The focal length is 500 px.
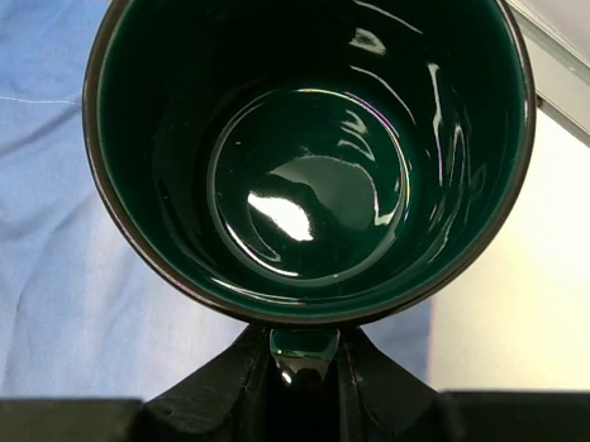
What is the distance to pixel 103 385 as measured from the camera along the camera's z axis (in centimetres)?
19.7

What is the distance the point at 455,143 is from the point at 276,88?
54mm

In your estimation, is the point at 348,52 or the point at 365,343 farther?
the point at 348,52

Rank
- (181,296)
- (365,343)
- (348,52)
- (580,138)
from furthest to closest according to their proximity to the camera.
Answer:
(580,138), (181,296), (348,52), (365,343)

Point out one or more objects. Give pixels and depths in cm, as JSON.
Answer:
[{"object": "dark green mug", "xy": [309, 136], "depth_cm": 14.8}]

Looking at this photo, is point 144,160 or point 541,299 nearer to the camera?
point 144,160

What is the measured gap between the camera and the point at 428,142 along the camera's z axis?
135mm

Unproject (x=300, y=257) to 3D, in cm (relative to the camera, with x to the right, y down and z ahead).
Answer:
(0.2, 1.1, 14.5)

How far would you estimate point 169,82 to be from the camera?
119 mm

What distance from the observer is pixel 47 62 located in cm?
21.2

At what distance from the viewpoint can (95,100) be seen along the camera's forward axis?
9.9cm

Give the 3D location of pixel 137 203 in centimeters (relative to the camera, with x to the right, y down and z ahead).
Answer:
(-3.2, -0.4, 10.3)

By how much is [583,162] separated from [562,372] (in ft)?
0.320

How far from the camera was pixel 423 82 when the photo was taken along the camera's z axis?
12.8 centimetres

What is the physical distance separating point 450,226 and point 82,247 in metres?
0.151

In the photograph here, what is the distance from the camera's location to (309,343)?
10.6cm

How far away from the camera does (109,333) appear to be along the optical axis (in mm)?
200
